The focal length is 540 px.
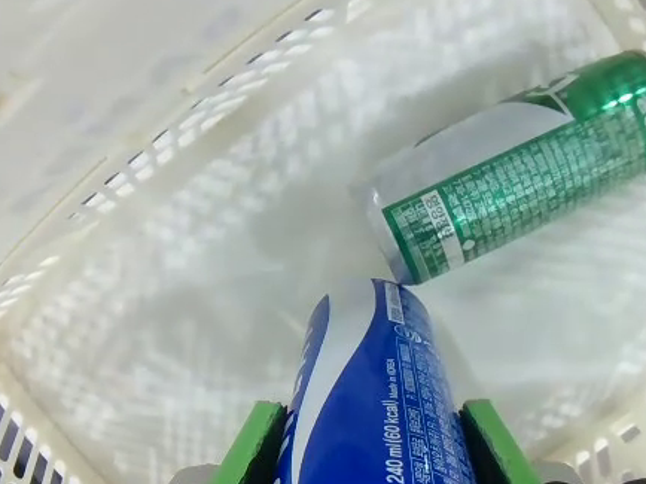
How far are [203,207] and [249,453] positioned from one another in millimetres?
145

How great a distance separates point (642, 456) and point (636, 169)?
136 millimetres

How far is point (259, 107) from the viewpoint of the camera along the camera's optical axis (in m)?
0.23

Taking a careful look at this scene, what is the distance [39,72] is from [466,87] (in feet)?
0.63

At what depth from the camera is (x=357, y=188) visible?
23.6 cm

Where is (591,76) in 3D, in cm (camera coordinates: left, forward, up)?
(-10.3, 18.4, 6.5)

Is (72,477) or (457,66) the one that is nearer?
(457,66)

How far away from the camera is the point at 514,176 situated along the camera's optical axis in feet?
0.60

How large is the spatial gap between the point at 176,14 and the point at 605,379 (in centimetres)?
26.0

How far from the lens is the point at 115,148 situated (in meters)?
0.14

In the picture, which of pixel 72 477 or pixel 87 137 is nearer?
pixel 87 137

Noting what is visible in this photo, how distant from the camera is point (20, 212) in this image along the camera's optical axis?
12.5cm

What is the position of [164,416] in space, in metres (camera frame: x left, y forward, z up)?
(0.082, 0.261, -0.089)

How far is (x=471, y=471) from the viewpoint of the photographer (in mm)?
110

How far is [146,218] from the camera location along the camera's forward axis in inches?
9.45

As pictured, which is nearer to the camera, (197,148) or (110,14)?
(110,14)

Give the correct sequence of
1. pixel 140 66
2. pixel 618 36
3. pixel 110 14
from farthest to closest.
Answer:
pixel 618 36 → pixel 140 66 → pixel 110 14

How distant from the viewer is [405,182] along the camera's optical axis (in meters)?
0.19

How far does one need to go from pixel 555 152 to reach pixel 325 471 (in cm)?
14.0

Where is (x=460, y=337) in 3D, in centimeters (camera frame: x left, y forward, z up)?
(-6.5, 24.7, -4.5)

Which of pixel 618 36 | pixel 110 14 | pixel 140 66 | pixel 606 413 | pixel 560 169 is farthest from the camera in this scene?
pixel 606 413

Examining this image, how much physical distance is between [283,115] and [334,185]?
0.04 m

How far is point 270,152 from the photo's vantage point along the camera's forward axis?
0.767 ft
